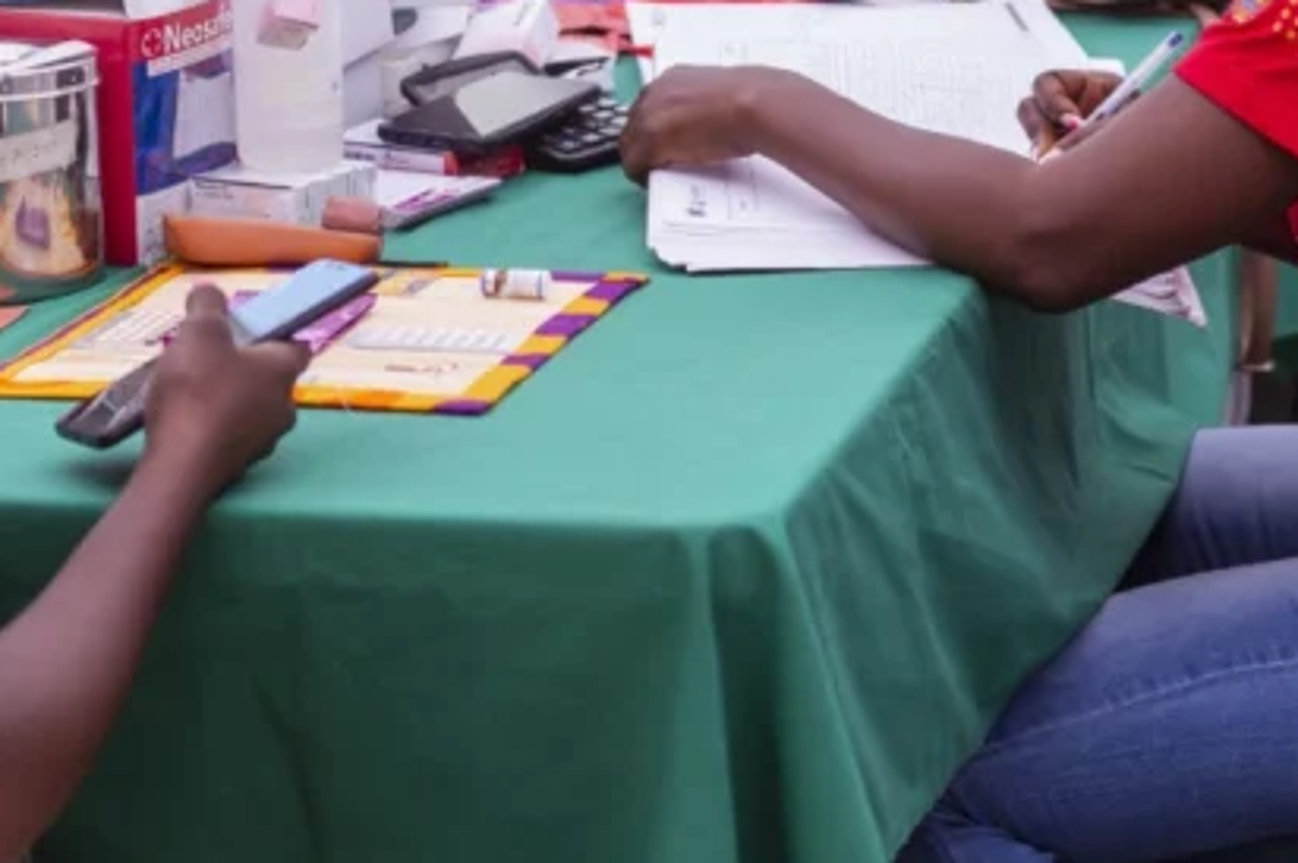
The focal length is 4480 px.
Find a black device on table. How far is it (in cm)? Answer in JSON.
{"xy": [247, 325], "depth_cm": 200.9}
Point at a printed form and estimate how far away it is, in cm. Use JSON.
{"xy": [880, 80], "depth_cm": 257.0}
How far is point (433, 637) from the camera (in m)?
1.876
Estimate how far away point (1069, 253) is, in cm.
215.4
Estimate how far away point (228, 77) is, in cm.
231.4
